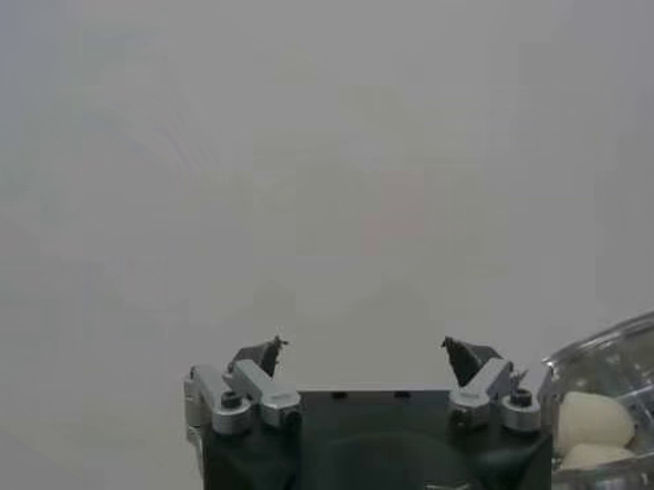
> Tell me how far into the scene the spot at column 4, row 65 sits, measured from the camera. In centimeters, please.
Approx. 69.0 cm.
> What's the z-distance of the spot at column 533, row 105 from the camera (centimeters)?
Approx. 76.8 cm.
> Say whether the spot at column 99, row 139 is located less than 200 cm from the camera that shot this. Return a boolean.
True
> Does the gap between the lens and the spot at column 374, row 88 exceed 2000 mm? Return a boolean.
False
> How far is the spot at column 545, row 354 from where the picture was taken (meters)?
Approx. 0.674 m.
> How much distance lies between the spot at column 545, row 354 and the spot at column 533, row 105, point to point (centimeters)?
Approx. 43.2 cm.
